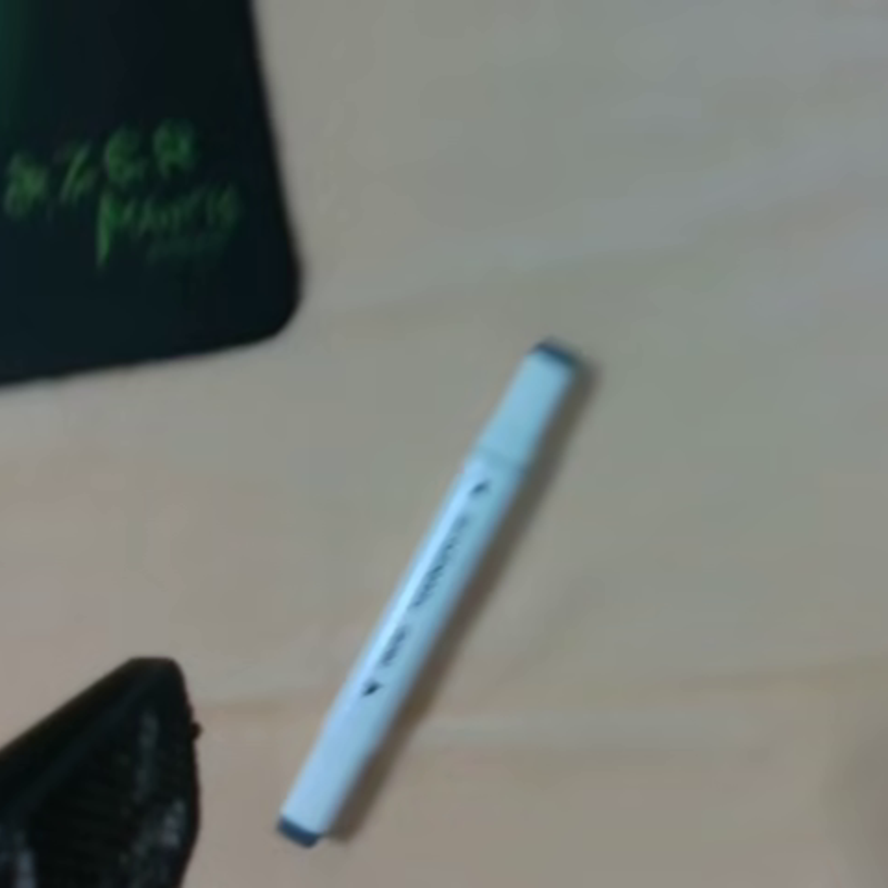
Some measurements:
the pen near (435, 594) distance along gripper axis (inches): 6
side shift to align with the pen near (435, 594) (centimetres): 4 to the left
